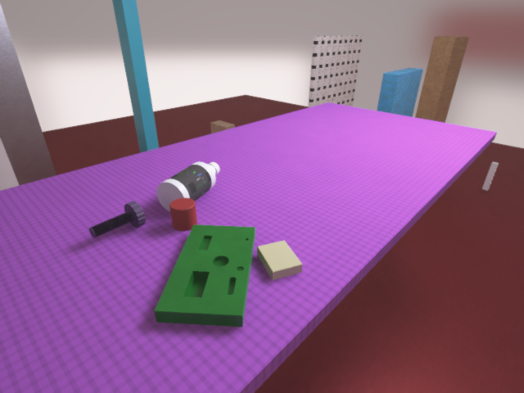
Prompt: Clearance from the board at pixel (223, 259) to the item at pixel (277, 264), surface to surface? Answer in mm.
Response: 7 millimetres

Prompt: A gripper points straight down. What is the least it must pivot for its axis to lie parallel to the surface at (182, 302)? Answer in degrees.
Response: 90°

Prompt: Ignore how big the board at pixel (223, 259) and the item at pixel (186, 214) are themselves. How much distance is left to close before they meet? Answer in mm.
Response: 14 millimetres

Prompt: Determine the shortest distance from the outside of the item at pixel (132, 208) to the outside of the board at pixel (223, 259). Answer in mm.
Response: 90 millimetres

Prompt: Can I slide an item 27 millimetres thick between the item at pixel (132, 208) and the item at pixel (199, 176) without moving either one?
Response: Yes

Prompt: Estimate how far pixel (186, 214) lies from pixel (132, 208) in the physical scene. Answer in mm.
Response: 96 millimetres

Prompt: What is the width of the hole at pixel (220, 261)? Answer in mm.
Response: 24 millimetres

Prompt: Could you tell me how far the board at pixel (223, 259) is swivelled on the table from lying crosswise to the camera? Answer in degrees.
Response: 86°

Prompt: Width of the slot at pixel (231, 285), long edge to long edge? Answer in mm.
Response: 9 millimetres

